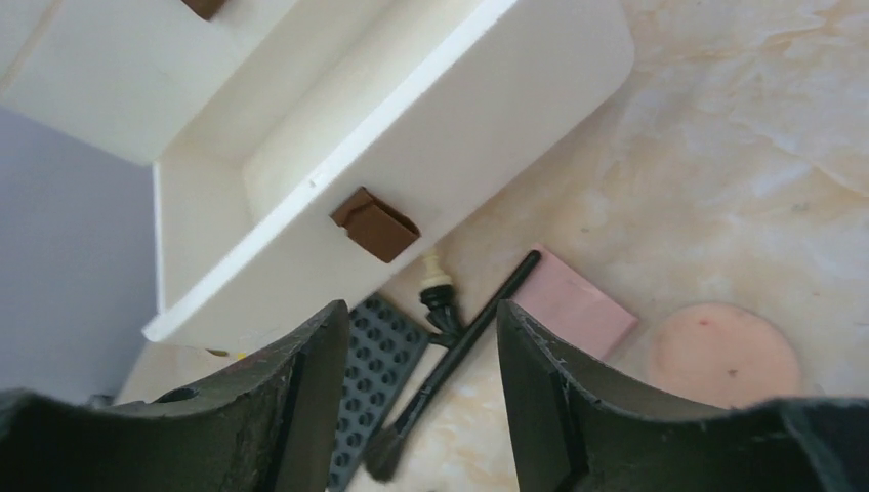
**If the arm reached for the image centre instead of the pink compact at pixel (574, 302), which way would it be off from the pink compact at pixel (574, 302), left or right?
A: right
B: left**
B

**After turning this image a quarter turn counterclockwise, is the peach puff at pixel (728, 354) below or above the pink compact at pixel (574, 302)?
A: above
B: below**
A

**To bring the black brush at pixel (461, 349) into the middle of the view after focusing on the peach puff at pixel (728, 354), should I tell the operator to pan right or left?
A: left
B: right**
A

